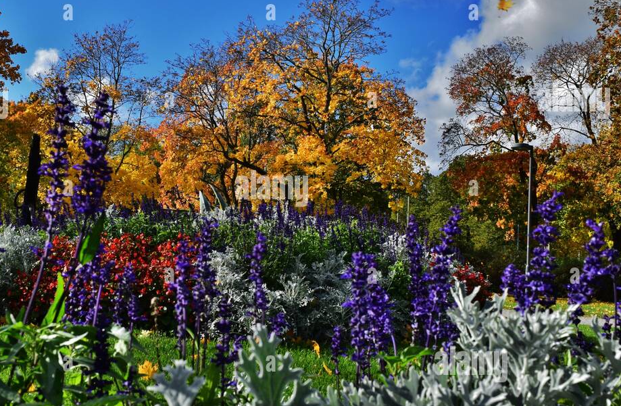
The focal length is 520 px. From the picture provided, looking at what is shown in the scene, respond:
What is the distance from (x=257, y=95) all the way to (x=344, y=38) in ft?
14.8

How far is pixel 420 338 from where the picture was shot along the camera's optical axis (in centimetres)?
404

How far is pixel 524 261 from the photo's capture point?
23302mm

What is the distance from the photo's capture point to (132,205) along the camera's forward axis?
12722 millimetres

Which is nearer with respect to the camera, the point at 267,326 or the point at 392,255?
the point at 267,326

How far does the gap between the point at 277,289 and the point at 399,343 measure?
2.02 meters

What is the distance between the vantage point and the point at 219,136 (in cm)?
2522

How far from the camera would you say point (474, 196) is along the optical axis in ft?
91.0

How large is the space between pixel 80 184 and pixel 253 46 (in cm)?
2130

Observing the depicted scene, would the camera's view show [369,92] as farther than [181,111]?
No

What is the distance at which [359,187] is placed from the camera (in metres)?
24.2

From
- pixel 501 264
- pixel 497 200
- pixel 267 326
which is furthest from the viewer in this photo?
pixel 497 200

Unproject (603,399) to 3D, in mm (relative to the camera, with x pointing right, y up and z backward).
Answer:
(1175, -794, -2169)

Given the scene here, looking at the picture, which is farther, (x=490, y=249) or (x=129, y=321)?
(x=490, y=249)

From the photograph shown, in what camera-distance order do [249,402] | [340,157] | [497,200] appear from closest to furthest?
[249,402]
[340,157]
[497,200]

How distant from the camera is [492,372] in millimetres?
2217

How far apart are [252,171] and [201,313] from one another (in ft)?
69.8

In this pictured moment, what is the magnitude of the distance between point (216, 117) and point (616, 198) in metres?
16.6

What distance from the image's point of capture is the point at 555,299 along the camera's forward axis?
285cm

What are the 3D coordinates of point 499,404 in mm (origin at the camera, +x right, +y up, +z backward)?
(656, -707, -1853)

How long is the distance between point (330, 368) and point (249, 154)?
1919cm

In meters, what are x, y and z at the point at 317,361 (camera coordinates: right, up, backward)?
(0.08, -1.88, -6.14)

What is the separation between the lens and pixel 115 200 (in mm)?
25355
